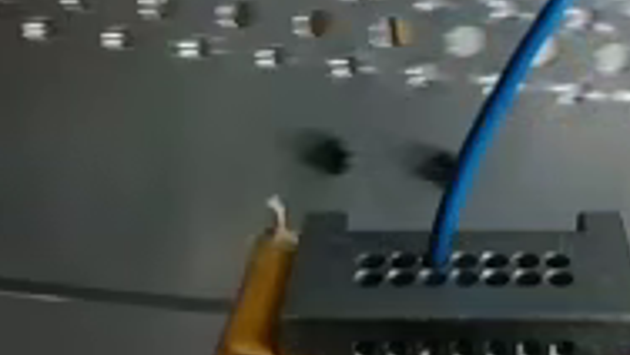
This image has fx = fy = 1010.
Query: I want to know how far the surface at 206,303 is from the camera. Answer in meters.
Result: Approx. 0.281 meters
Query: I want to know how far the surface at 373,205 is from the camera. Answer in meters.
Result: Approx. 0.271 meters
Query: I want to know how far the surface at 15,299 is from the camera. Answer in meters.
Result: Approx. 0.286 meters
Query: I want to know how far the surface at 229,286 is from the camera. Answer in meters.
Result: Approx. 0.279 meters
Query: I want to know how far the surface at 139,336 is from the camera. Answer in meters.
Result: Approx. 0.284 meters
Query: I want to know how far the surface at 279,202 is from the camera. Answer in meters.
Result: Approx. 0.273 meters
